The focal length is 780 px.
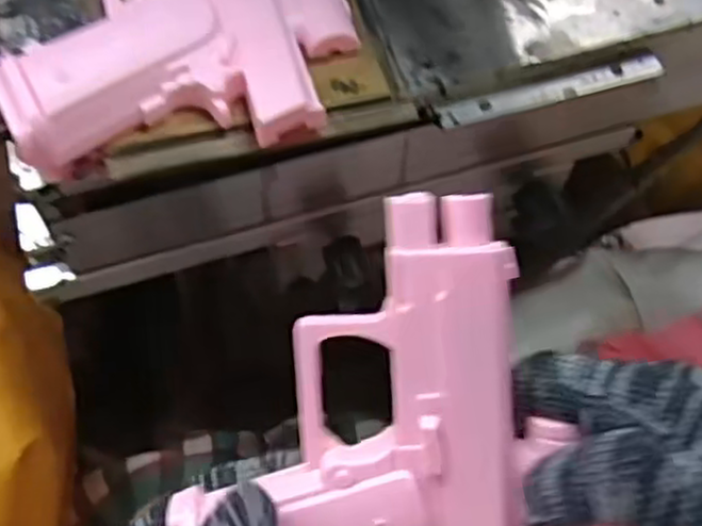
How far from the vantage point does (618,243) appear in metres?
0.563

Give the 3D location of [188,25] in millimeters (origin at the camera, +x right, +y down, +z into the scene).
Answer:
(-59, -86, 277)

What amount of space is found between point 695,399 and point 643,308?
0.206 m

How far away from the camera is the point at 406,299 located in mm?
232

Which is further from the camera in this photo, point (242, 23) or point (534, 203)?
point (534, 203)

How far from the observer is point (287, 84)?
269 mm

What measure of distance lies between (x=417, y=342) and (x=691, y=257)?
24.5cm

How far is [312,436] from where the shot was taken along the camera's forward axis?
0.247 metres

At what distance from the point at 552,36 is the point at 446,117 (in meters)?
0.057

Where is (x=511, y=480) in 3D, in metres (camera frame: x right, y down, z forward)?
(0.047, 0.064, 0.238)

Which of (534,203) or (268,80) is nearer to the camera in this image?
(268,80)

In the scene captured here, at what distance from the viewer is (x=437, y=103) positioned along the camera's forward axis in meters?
0.313

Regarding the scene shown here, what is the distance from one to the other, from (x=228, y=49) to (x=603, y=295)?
244 mm

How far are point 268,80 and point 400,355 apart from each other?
106 millimetres

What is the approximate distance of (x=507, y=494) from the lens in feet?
0.781

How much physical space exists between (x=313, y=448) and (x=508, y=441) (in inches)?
2.34

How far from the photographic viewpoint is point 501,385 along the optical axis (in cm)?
23.4

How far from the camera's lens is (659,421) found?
21.6 cm

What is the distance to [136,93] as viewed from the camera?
0.268 m

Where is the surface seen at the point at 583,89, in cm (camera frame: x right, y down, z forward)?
(9.6, -7.2, 32.2)
